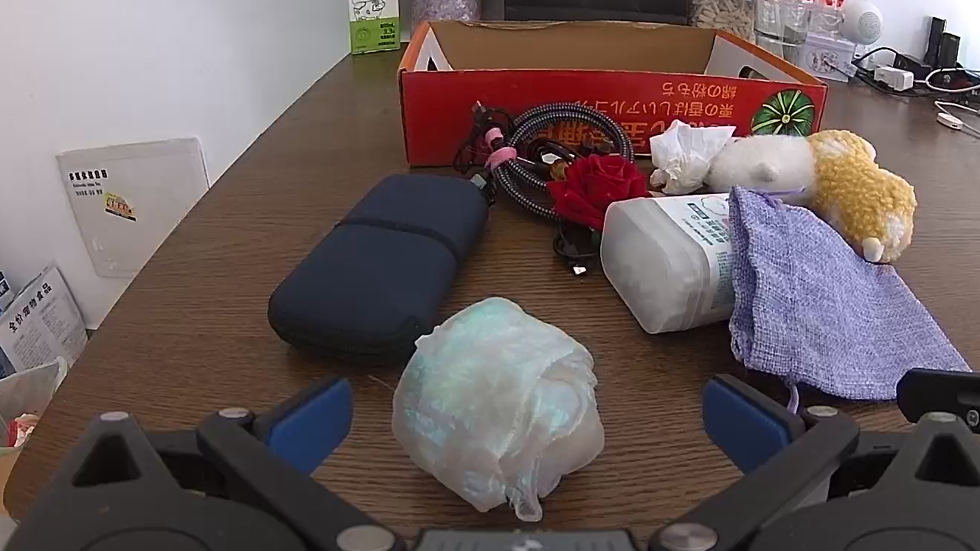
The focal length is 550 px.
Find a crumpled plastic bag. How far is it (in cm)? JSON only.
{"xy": [498, 407], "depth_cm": 13.9}
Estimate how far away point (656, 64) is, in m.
0.581
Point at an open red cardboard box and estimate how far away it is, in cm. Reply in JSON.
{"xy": [610, 105], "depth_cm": 36.9}
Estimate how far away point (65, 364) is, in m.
0.699
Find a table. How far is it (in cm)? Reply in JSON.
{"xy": [187, 311], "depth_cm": 24.4}
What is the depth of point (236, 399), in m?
0.198
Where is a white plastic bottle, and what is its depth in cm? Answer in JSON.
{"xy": [663, 263], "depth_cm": 22.3}
